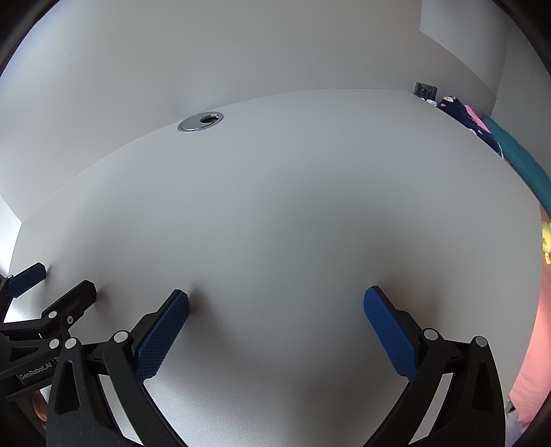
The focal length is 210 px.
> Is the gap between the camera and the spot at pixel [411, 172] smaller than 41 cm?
Yes
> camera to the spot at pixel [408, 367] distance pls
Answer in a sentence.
From where the picture was taken, the spot at pixel [408, 367] is about 5.5 cm away.
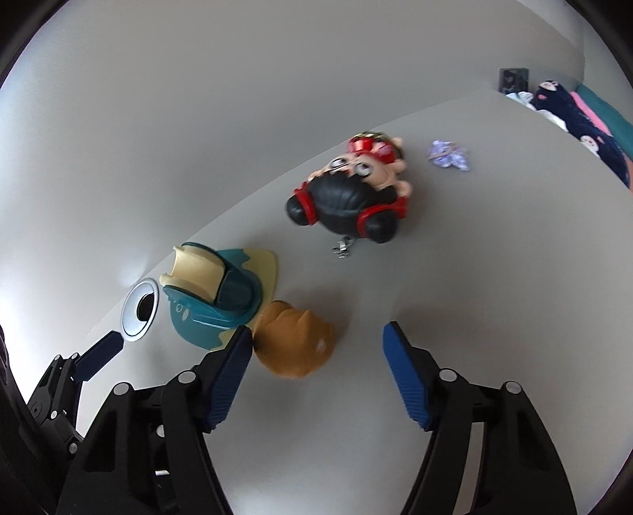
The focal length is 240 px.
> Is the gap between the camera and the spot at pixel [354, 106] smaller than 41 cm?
Yes
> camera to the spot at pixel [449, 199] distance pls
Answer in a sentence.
From where the picture was taken, the spot at pixel [449, 199] is about 16.1 cm away.
